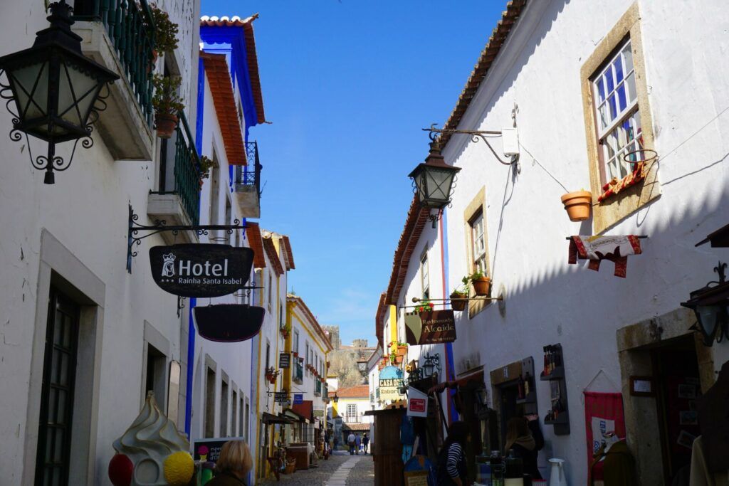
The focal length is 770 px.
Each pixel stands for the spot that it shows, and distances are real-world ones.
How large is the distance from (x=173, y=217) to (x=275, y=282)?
61.0 feet

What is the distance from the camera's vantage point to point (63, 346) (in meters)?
5.20

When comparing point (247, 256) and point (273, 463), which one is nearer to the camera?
point (247, 256)

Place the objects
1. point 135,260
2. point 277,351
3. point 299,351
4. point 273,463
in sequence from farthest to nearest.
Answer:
point 299,351 > point 277,351 > point 273,463 > point 135,260

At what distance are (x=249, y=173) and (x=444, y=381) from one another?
6.06m

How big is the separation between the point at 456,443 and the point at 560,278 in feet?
6.45

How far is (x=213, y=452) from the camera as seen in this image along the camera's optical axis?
8742 millimetres

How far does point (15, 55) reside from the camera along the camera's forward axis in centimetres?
332

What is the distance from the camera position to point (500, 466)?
763 cm

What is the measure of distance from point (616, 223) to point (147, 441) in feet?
13.2

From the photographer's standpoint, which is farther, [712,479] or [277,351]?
[277,351]

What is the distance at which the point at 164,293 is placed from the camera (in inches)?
319

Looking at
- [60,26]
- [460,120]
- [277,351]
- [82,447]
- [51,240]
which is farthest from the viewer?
[277,351]

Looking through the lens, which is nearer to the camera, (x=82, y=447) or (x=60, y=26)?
(x=60, y=26)

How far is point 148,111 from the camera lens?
20.3 feet

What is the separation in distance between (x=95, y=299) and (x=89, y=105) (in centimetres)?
218

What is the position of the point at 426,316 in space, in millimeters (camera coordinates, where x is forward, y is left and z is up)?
(11539, -925, -1102)

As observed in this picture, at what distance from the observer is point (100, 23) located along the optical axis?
14.8 feet

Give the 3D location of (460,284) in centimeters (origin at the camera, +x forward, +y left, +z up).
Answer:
(1207, -151, -65)

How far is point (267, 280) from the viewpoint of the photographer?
2309 centimetres

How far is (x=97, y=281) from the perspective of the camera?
5.51 meters

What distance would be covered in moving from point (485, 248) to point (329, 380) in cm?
6700

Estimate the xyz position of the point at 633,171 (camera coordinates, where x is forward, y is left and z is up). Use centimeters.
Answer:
(604, -212, 57)
